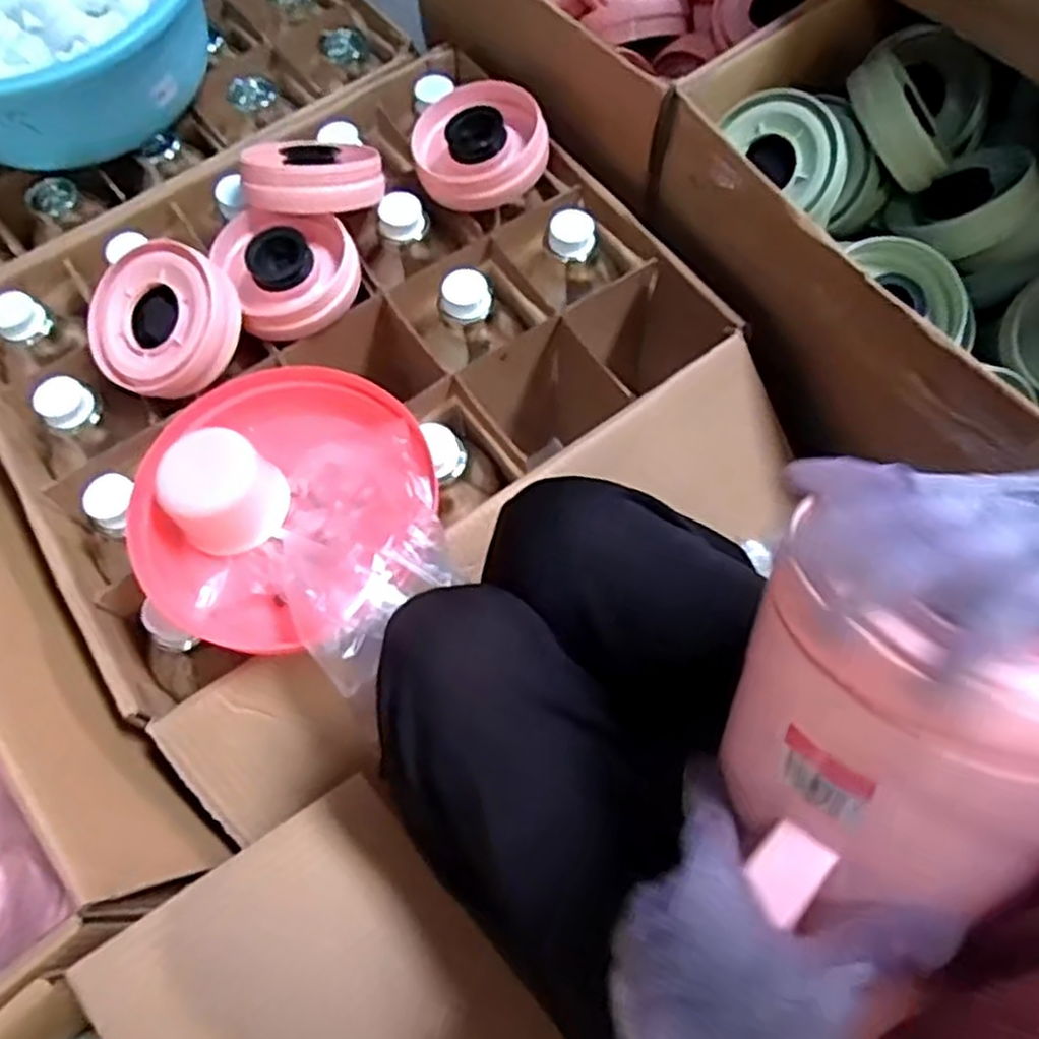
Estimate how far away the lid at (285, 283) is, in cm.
73.5
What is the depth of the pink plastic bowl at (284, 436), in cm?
59.9
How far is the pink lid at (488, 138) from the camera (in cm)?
78.2
